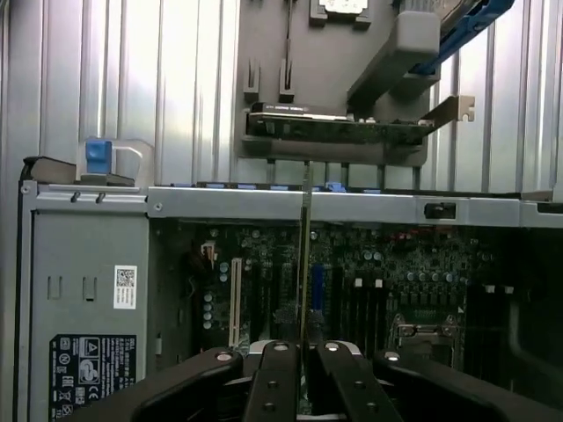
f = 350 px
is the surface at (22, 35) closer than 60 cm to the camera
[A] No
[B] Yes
[B] Yes
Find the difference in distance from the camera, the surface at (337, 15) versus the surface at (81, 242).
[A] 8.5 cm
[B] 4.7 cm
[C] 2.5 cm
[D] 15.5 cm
[D] 15.5 cm
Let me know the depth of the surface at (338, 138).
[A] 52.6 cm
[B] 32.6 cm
[B] 32.6 cm
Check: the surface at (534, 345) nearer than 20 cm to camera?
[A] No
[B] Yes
[A] No
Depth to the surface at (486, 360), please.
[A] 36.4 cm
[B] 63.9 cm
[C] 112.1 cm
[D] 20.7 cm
[A] 36.4 cm
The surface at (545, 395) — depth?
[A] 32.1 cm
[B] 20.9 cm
[A] 32.1 cm
